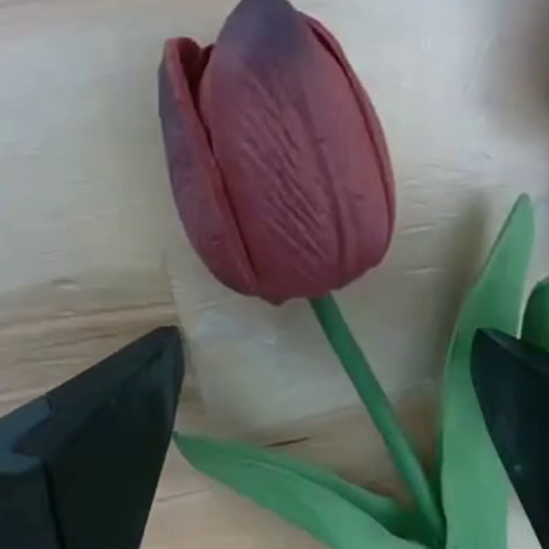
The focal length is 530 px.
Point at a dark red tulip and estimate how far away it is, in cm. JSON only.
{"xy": [277, 153], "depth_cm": 7.2}
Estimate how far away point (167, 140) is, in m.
0.079
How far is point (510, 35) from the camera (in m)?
0.103
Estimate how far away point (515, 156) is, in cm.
10.9
